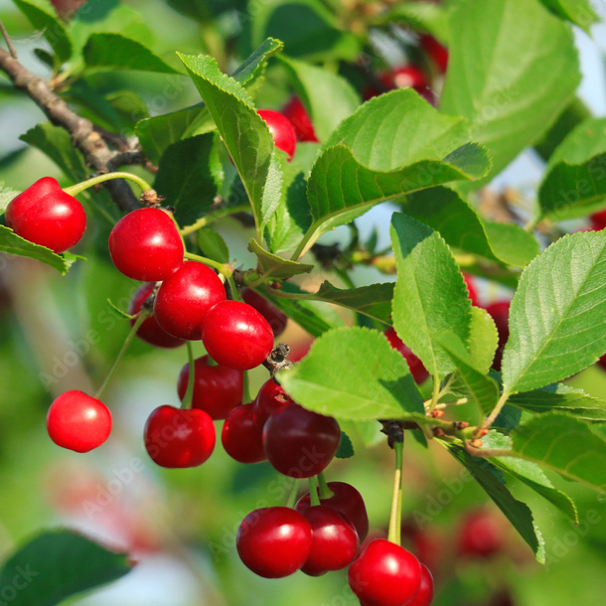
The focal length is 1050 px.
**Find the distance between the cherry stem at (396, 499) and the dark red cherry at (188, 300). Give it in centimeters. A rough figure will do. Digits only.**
8

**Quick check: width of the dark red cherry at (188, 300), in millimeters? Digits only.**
20

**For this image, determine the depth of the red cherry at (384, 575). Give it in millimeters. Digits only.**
275

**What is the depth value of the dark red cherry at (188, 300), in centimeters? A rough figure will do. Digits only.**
28

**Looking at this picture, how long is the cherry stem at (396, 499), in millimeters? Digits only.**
28

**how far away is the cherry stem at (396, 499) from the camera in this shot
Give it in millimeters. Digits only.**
284

